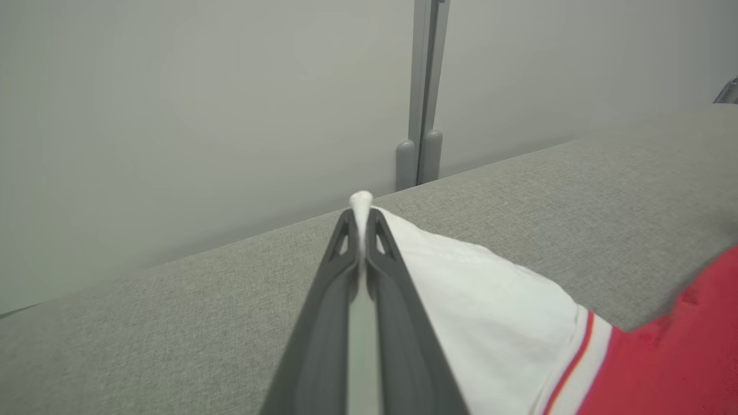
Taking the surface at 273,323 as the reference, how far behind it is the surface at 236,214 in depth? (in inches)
12.0 inches
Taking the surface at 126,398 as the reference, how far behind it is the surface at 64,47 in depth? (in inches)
5.5 inches
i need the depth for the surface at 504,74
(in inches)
19.4 inches
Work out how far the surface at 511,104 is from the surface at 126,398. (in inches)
25.4 inches
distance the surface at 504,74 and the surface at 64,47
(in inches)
24.4 inches
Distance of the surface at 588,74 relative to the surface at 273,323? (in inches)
28.0 inches
